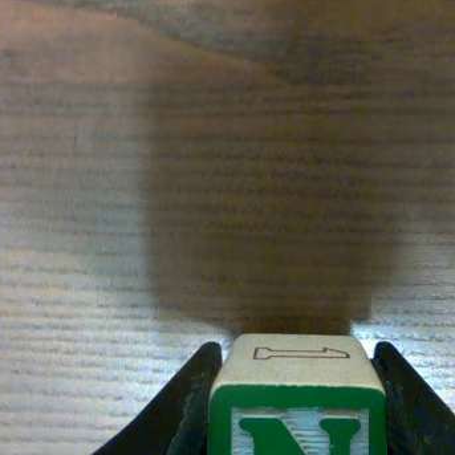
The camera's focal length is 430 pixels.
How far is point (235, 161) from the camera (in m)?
0.099
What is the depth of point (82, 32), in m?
0.092
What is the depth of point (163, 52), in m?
0.094
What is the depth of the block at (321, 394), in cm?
7.2
